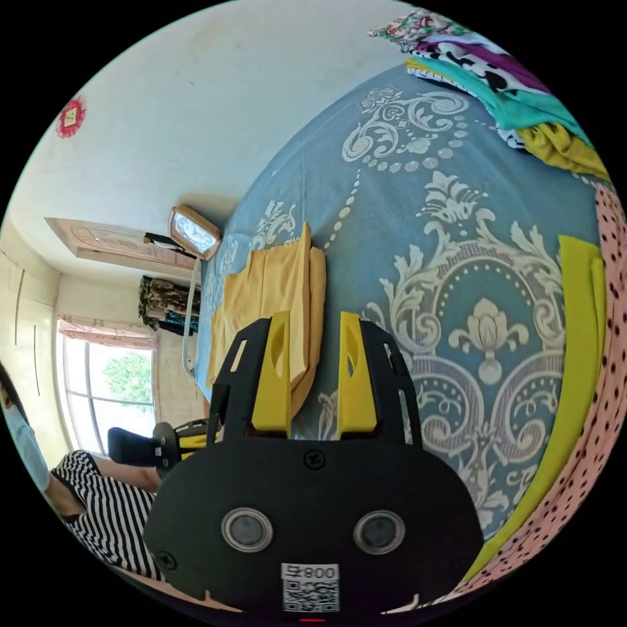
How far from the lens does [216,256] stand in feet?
3.542

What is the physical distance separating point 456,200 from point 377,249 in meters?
0.113

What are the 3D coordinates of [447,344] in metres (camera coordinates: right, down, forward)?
(0.122, 0.023, 0.141)

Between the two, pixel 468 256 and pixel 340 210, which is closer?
pixel 468 256

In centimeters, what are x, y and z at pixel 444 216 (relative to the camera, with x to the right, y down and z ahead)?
(13.9, -10.9, 14.8)

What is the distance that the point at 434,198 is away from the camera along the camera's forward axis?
0.512ft

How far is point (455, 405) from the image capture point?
0.409 feet

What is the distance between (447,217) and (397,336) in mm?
140

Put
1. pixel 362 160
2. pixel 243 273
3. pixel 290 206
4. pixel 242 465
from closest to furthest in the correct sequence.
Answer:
pixel 242 465 → pixel 362 160 → pixel 290 206 → pixel 243 273

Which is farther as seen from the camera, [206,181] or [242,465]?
[206,181]

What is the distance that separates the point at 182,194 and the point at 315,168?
92.9cm

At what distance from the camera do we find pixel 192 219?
2.877 ft

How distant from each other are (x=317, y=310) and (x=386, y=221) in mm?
151

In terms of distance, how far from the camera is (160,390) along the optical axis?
2.627 metres

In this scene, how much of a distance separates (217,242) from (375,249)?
1.150 m

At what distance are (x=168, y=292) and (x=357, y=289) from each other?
9.409ft

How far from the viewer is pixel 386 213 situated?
0.672ft

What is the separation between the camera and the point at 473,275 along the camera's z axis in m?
0.125

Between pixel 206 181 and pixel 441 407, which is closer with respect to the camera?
pixel 441 407

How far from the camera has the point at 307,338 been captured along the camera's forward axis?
242mm

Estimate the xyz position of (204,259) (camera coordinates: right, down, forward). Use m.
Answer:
(-0.873, -0.470, 1.251)

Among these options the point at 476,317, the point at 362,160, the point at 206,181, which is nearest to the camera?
the point at 476,317

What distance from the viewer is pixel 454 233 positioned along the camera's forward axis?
14.0cm
